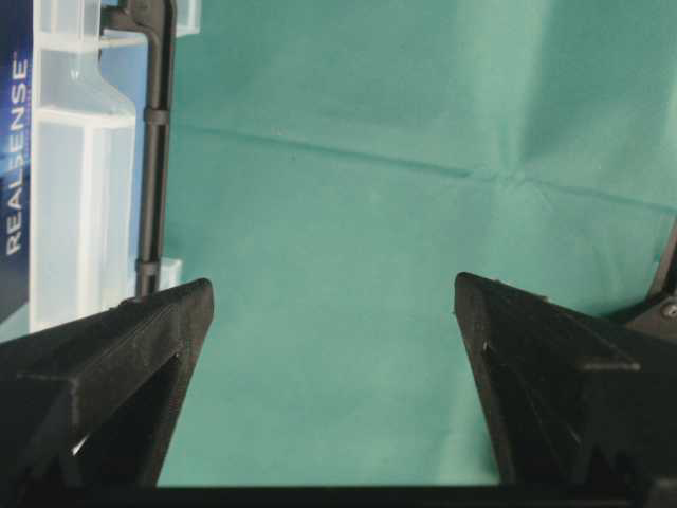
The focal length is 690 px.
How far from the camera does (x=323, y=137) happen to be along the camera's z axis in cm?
35.7

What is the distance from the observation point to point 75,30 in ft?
0.62

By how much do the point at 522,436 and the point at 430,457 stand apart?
0.30 m

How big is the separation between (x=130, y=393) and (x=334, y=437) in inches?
12.10

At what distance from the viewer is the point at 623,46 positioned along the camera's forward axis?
0.34 metres

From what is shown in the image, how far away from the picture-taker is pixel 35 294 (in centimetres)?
20.9

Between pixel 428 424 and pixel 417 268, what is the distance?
0.10 m

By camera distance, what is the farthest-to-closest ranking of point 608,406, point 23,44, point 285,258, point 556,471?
1. point 285,258
2. point 23,44
3. point 556,471
4. point 608,406

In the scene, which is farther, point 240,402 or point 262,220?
point 240,402

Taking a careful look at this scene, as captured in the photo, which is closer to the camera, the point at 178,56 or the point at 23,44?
the point at 23,44

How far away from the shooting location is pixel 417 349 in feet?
1.29

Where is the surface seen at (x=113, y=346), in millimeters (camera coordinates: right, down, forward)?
(-34, 13, 106)

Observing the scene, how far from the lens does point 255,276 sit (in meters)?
0.38

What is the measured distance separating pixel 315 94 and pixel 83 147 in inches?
6.89

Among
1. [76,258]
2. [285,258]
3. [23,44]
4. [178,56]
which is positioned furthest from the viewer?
[285,258]

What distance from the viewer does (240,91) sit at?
0.35 metres

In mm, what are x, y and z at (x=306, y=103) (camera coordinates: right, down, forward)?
(-15, -82, 352)

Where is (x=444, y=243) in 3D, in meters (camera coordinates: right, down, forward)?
(0.059, -0.011, 0.373)

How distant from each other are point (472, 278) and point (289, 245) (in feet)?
0.77

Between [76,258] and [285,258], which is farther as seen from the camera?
[285,258]

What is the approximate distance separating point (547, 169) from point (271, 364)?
18.6 centimetres

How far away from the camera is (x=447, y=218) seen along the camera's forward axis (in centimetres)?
36.8

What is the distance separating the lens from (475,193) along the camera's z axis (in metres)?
0.36
